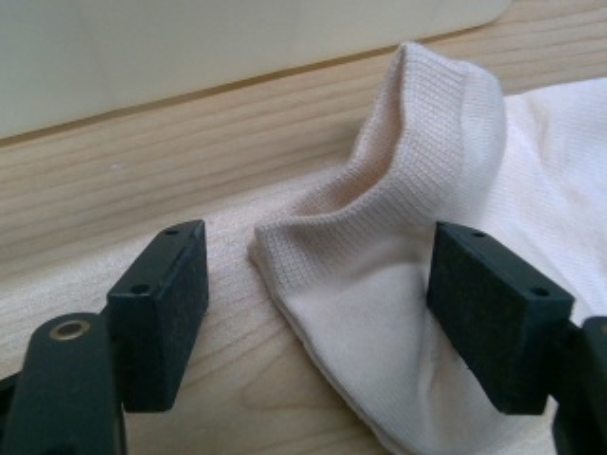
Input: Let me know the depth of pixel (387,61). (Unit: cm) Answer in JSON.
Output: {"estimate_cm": 16}
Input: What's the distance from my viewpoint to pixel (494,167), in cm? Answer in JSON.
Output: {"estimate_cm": 9}
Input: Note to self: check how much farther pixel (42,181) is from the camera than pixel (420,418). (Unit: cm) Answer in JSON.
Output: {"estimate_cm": 3}
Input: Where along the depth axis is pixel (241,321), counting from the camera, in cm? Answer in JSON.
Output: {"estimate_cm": 11}
